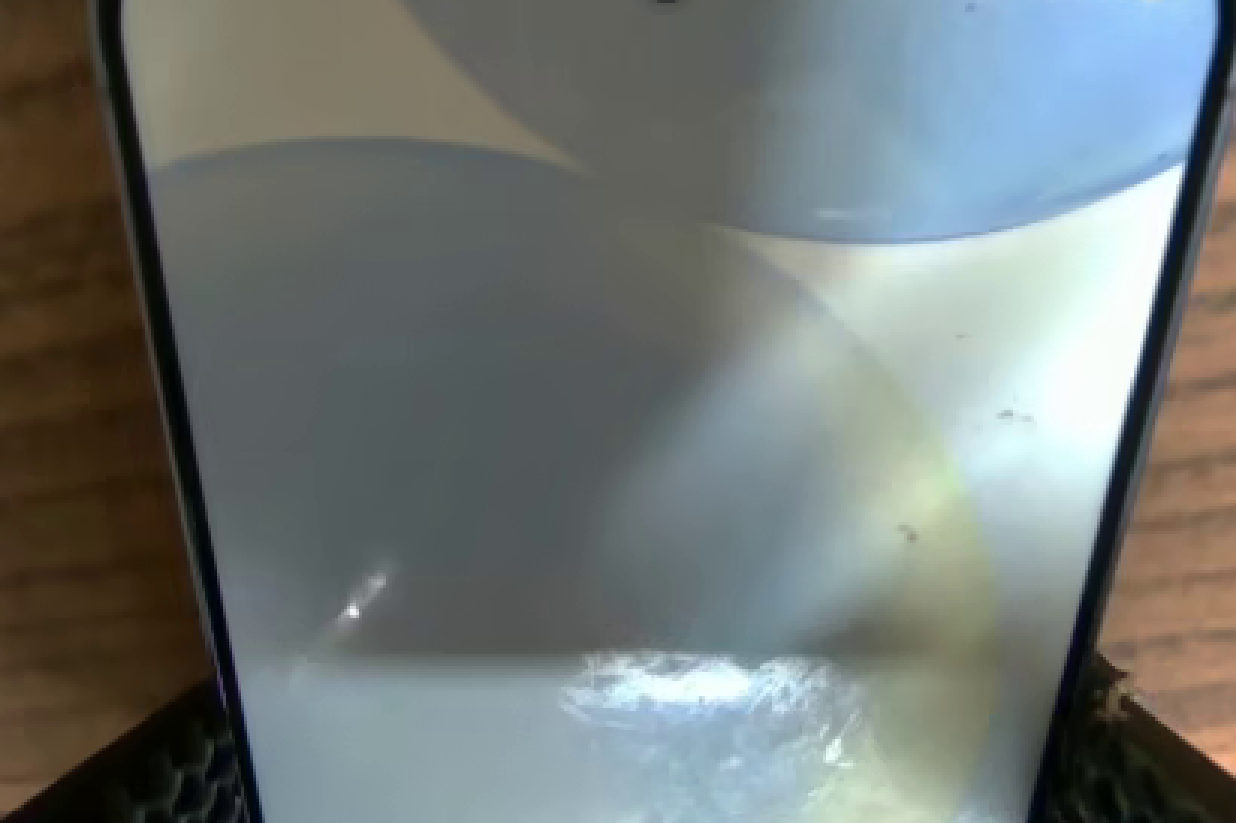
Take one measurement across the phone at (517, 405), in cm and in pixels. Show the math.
Real size ≈ 7.3 cm
Edges: (163, 407), (1154, 402)
Apparent size = sqrt((1154 - 163)^2 + (407 - 402)^2) = 991 px
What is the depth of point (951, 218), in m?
0.07
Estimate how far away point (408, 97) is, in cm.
6.3
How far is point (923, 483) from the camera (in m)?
0.07
